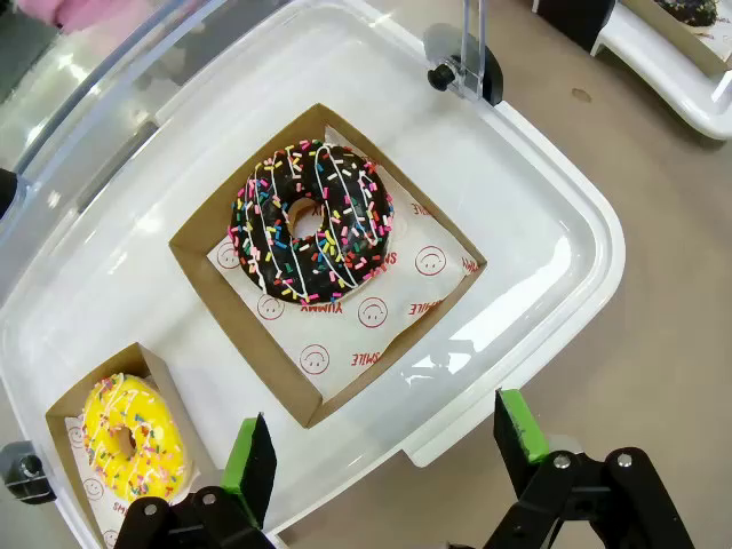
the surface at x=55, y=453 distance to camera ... 25.3 cm
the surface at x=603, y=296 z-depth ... 20.1 cm
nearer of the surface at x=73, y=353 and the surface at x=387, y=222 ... the surface at x=387, y=222
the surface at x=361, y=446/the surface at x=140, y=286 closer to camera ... the surface at x=361, y=446
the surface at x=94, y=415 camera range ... 22.7 cm
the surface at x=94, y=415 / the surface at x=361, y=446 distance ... 18.1 cm
